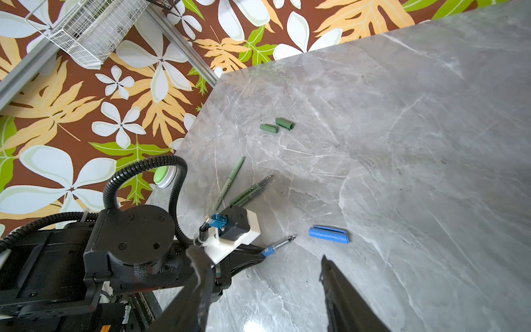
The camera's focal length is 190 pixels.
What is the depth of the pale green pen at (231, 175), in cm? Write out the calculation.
Physical size ≈ 14.0 cm
Endpoints: (213, 209), (242, 156)
Size in the image = √((242 − 213)² + (209 − 156)²) = 60 px
Distance = focal length × physical size ÷ size in the image = 190 × 14.0 ÷ 60 = 44.3 cm
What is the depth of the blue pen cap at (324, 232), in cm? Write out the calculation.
Physical size ≈ 5.6 cm
Endpoints: (309, 229), (347, 237)
Size in the image = √((347 − 309)² + (237 − 229)²) = 39 px
Distance = focal length × physical size ÷ size in the image = 190 × 5.6 ÷ 39 = 27.3 cm
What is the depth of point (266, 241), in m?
0.342
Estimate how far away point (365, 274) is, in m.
0.242
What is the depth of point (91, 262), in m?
0.171
